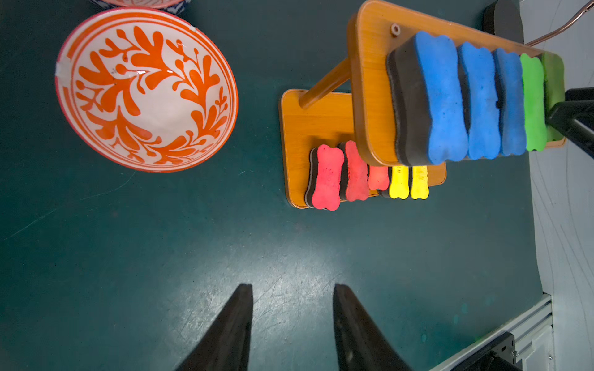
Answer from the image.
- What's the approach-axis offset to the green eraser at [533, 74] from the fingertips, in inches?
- About 4.6 in along the axis.
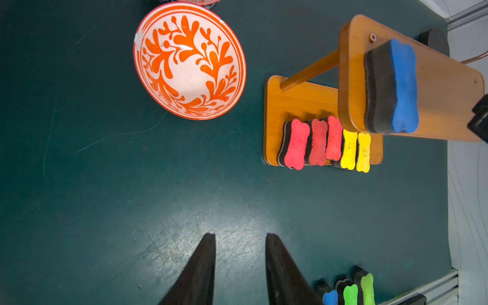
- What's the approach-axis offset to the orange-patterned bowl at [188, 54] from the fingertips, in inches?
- About 7.0 in along the axis.
